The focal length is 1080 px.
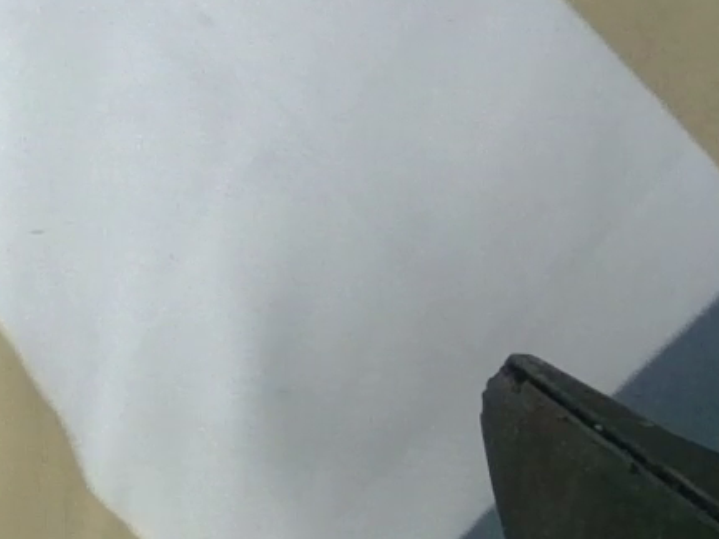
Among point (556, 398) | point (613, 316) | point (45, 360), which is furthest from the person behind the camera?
point (45, 360)

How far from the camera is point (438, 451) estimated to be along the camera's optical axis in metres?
0.211

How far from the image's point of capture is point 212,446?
0.220 metres

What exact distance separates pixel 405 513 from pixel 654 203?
0.244 ft

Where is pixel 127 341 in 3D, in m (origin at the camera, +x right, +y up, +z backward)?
(-0.050, -0.015, -0.225)

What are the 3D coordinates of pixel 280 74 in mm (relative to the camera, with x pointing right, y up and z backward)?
(-17, 40, -218)

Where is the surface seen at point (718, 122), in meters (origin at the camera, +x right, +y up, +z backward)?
(0.064, 0.027, -0.211)

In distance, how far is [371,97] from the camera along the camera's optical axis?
0.215m

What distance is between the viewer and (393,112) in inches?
8.43

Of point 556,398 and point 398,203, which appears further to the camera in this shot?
point 398,203

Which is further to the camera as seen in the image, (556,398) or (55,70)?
(55,70)

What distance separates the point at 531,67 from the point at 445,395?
0.211 feet

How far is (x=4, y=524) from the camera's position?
0.245 m

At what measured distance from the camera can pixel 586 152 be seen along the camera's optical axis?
0.209 m

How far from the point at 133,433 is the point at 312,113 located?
77mm

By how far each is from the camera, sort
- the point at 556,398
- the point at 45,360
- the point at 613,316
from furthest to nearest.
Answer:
the point at 45,360
the point at 613,316
the point at 556,398

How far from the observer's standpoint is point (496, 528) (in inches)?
8.37

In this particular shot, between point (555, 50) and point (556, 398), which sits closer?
point (556, 398)

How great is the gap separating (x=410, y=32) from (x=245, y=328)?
67mm

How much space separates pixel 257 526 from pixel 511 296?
0.224 feet

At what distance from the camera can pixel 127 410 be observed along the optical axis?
0.225m

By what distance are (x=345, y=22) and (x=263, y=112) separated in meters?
0.024

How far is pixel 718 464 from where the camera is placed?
10.8 centimetres
